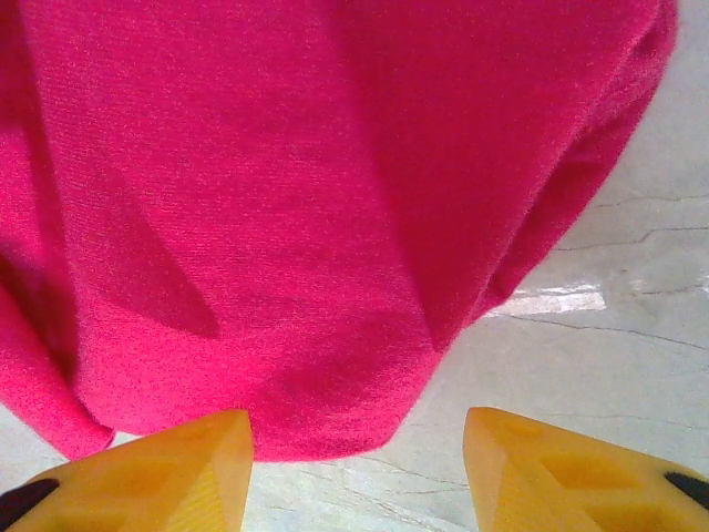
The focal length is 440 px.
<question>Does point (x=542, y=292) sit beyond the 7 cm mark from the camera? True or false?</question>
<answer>True</answer>
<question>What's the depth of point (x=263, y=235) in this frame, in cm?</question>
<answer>Its depth is about 12 cm.</answer>
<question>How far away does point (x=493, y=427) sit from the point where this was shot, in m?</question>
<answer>About 0.08 m.</answer>
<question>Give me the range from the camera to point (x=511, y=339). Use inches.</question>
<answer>Its depth is about 5 in.</answer>
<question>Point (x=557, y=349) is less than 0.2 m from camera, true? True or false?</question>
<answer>True</answer>
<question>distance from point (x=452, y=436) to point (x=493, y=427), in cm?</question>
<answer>Somewhere around 8 cm.</answer>
